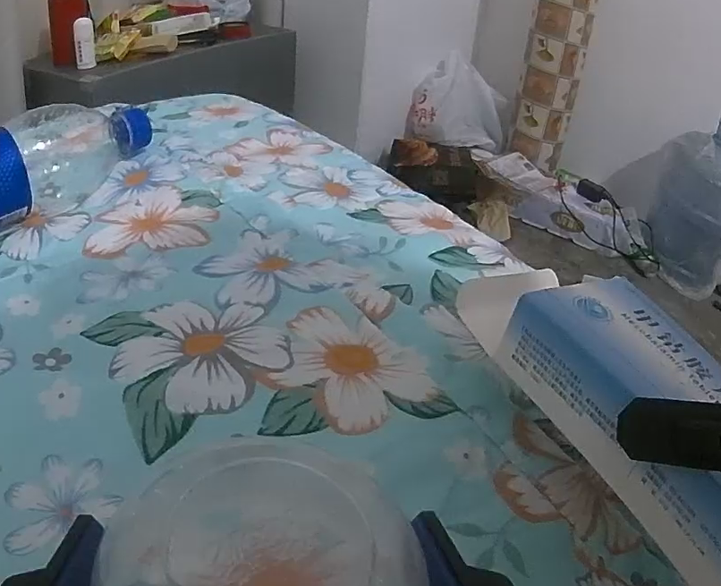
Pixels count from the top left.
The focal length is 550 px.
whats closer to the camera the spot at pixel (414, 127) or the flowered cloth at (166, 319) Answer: The flowered cloth at (166, 319) is nearer.
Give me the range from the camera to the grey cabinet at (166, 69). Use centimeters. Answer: Around 94.9 cm.
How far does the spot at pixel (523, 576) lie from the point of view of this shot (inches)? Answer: Roughly 6.5 in.
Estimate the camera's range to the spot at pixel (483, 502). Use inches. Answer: Roughly 7.3 in.
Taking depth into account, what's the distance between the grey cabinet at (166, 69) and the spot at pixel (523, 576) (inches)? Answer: My estimate is 40.6 in.
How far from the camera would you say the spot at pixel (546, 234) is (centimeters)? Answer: That's 139.1 cm.
